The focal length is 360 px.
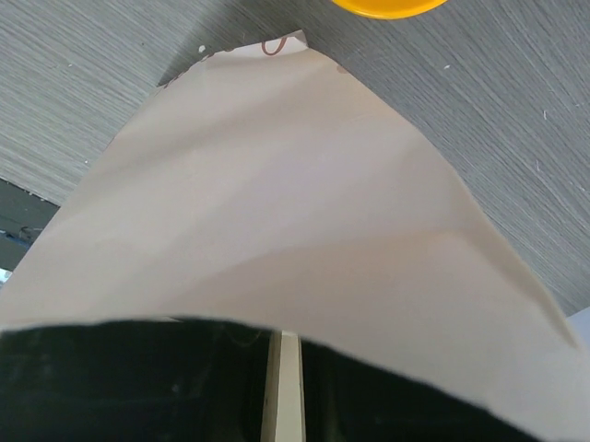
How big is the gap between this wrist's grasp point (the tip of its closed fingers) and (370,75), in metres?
0.175

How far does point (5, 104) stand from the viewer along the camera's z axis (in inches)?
10.28

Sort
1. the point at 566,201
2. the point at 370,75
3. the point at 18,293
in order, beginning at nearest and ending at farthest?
the point at 18,293
the point at 370,75
the point at 566,201

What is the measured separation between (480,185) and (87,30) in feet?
1.080

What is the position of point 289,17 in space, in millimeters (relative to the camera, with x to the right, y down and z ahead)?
(-5, -134, 235)

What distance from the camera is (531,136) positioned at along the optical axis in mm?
295

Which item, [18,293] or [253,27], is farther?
[253,27]

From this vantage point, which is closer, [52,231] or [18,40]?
[52,231]

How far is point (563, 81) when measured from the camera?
0.268 m

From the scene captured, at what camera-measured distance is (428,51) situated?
9.89 inches

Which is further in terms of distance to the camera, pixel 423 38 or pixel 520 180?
pixel 520 180

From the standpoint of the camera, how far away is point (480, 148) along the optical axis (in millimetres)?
300

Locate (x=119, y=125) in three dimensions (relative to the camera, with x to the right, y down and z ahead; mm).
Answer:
(-136, -73, 275)

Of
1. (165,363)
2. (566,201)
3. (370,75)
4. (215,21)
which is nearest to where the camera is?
(165,363)

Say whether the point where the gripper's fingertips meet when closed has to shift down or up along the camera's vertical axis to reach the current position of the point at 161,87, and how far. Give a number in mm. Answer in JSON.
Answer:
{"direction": "up", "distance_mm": 113}

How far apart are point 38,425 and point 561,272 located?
0.489m

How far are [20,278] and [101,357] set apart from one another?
92 mm

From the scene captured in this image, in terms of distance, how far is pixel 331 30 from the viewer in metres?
0.241

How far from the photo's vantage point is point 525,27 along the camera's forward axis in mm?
244

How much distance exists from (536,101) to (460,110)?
2.31 inches

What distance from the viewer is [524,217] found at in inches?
13.71

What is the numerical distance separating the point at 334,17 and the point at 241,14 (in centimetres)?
6.0

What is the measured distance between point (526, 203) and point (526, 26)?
16.2 centimetres

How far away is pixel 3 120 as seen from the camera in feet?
0.878

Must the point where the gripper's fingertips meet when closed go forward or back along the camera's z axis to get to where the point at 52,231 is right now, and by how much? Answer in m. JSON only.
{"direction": "back", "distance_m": 0.033}

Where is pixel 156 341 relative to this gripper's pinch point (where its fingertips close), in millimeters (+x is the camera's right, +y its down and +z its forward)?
(-10, -7, -115)

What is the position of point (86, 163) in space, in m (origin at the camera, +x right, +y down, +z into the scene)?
(-0.172, -0.047, 0.293)
